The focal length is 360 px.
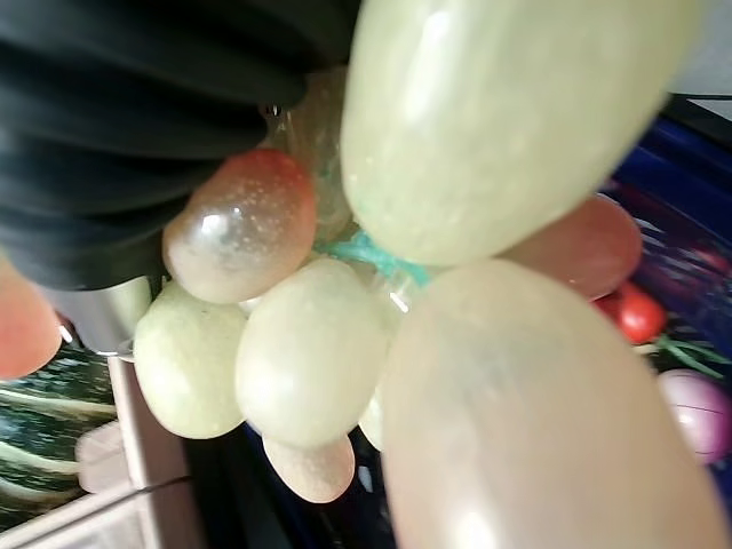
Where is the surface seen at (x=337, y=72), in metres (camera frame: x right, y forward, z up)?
(-0.002, 0.065, 0.039)

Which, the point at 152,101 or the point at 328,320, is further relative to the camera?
the point at 328,320

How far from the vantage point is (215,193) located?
6.1cm

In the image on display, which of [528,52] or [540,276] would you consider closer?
[528,52]

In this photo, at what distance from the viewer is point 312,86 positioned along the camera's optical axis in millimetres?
67

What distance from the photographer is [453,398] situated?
0.198 ft

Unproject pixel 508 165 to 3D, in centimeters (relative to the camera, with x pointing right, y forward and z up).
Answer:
(2.1, 4.9, 1.7)

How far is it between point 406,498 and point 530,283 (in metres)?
0.043

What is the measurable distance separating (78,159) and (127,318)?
0.122 feet

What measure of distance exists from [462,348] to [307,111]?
52 mm

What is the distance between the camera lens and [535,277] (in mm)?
64

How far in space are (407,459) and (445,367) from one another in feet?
0.057

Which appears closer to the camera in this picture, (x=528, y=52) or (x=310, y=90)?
(x=528, y=52)

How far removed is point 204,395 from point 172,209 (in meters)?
0.041

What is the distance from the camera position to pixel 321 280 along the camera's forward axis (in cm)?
7.1

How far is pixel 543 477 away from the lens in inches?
1.96

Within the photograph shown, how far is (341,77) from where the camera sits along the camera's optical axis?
66 millimetres

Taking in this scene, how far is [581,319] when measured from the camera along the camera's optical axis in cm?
6.1

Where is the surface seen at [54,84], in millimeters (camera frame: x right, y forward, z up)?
(-34, 41, 23)

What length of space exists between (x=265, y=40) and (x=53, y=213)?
0.038 m

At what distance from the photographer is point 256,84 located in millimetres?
51
